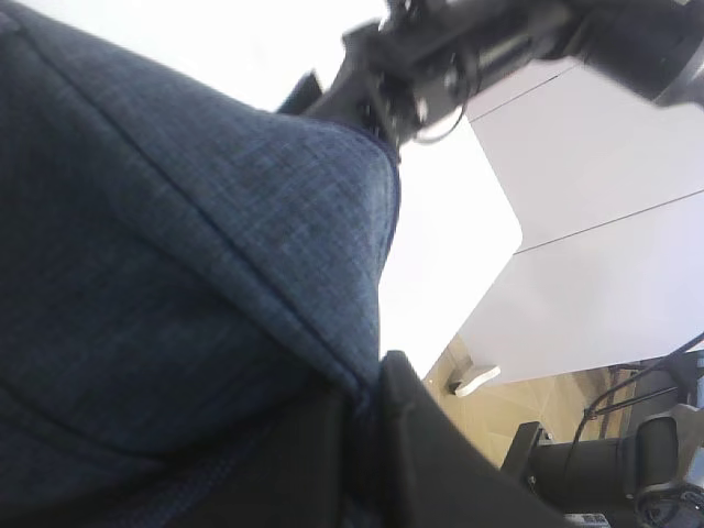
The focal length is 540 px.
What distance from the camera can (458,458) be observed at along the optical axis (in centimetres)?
7.6

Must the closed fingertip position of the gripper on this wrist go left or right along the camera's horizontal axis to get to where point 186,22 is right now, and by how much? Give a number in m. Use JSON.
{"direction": "left", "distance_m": 0.136}

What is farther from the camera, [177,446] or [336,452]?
[177,446]

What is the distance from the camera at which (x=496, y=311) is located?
1685 mm

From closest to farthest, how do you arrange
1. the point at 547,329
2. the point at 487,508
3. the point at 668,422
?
the point at 487,508 → the point at 668,422 → the point at 547,329

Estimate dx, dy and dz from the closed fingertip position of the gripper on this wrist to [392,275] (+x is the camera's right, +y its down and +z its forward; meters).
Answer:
(0.037, -0.006, 0.420)

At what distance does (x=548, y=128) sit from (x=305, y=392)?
4.344 feet

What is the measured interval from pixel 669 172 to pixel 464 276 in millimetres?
775

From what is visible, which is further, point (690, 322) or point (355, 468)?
point (690, 322)

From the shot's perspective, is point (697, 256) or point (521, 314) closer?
point (697, 256)

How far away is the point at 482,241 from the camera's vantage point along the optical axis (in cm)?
71.9

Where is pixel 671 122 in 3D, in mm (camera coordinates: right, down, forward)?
(657, -254, 1124)

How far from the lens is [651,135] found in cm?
115.9

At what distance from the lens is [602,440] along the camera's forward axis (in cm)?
58.5

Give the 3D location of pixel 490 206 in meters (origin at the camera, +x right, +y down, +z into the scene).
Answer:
(0.197, -0.057, 0.777)

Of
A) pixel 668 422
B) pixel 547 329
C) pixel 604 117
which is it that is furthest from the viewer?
pixel 547 329

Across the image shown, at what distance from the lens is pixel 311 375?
97 mm

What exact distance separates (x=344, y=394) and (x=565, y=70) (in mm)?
1297

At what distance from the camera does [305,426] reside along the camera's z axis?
84 millimetres

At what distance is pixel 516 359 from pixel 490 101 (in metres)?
0.826

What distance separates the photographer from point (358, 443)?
0.299ft

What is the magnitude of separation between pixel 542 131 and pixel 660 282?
45.8 centimetres

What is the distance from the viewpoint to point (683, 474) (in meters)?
0.494

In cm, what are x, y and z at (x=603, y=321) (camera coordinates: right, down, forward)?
(67.2, 20.3, 145.9)

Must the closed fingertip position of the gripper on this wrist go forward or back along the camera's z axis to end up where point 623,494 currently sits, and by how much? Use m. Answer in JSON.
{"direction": "forward", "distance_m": 0.415}

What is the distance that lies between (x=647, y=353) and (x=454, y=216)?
3.374ft

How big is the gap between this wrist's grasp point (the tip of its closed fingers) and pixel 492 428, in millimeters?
2105
